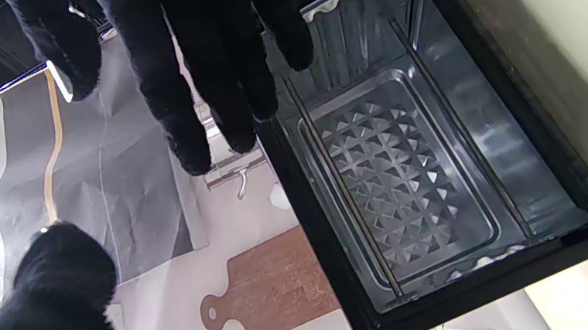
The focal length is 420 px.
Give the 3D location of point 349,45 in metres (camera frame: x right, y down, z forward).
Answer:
(0.052, -0.111, 0.414)

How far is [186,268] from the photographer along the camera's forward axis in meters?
0.709

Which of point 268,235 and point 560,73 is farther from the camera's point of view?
point 268,235

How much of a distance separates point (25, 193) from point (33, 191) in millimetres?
26

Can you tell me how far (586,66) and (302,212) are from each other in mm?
205

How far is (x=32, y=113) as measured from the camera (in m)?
1.053

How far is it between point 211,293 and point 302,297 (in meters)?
0.158

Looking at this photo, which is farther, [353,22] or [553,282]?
[553,282]

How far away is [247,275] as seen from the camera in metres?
0.661

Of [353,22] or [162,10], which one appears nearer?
[162,10]

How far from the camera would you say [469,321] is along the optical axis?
0.544m

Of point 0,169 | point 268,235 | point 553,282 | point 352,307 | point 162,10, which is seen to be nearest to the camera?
point 162,10

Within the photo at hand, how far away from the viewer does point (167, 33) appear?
20.2cm

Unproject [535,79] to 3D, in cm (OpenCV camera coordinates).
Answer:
(19.0, -6.7, 34.5)

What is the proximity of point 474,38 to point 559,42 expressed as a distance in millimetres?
54

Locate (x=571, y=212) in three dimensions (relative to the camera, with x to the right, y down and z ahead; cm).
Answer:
(17.7, 3.1, 27.0)

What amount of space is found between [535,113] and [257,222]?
0.485 metres

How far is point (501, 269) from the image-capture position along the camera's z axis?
0.816 ft

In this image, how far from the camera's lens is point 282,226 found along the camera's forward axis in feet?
2.228

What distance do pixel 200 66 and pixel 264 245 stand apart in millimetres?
501

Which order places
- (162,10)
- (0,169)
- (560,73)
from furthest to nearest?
(0,169) > (560,73) > (162,10)

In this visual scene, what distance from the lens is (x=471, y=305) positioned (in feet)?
0.807

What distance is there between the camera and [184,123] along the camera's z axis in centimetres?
22.4
